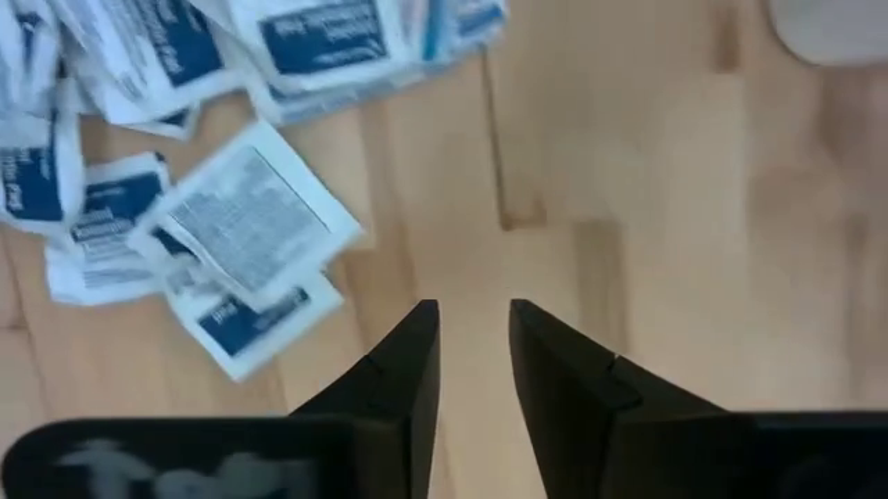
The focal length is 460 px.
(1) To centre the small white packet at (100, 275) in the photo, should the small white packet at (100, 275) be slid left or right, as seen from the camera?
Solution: right
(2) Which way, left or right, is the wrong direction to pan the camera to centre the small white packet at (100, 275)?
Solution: right
